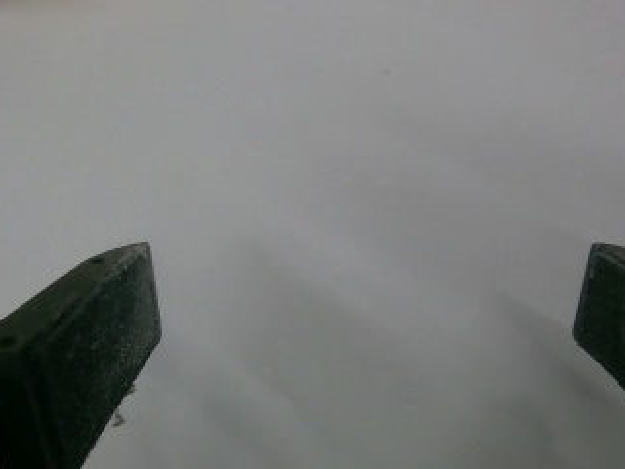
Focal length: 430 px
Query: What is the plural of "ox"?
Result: It's "oxen".
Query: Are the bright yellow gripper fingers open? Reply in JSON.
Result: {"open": true, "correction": "The gripper fingers are black, not bright yellow."}
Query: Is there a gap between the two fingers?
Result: Yes, a wide one.
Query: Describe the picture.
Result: Two dark gripper fingers are held apart in front of a plain, pale grey surface with soft shadows.
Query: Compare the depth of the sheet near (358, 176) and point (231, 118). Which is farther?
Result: Point (231, 118) sits farther back.
